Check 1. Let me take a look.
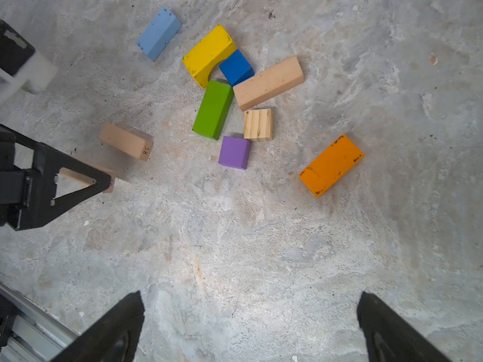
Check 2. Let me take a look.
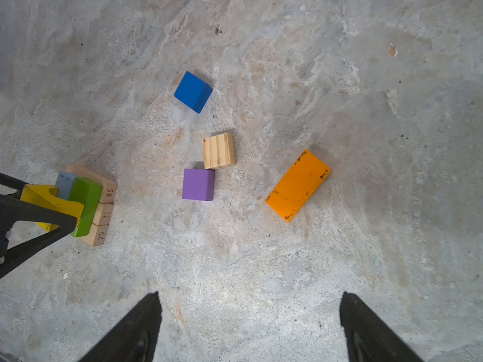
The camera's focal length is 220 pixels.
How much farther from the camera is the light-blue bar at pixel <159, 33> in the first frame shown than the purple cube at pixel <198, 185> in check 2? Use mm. 62 millimeters
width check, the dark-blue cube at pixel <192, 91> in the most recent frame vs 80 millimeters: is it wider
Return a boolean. False
